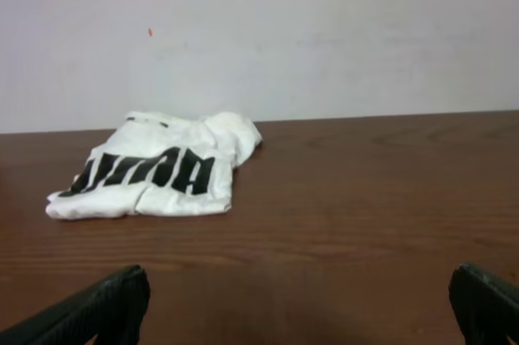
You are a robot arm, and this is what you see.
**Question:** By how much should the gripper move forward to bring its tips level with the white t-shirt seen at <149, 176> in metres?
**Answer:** 0.279

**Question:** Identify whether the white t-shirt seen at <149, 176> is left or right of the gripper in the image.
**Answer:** left

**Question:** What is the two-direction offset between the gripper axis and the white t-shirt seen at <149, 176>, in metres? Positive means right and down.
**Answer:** -0.186, 0.113

